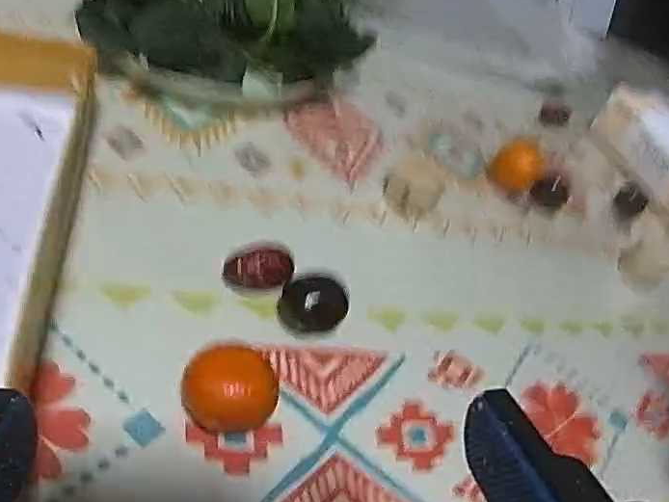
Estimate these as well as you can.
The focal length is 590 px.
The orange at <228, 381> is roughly 3 cm across.
